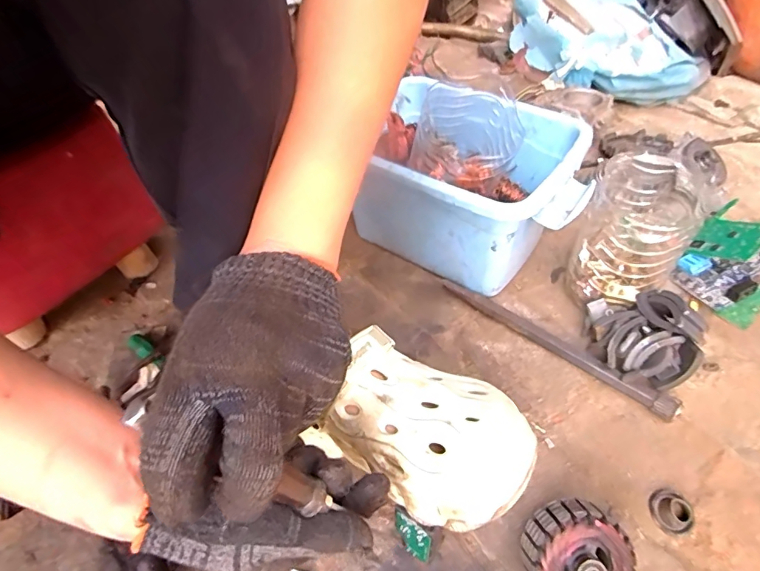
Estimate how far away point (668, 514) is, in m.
0.39
